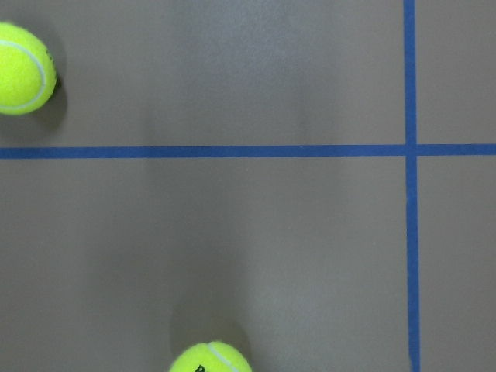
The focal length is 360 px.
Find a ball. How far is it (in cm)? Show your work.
Pixel: (28, 74)
Opposite edges: (28, 31), (28, 112)
Size in pixels = 112 - 31 = 81 px
True size ~ 6.1 cm
Distance = focal length * true size / size in pixels = 360 * 6.1 / 81 = 27.1 cm
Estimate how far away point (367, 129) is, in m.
0.314
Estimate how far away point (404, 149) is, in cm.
31.4
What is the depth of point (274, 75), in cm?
31.5
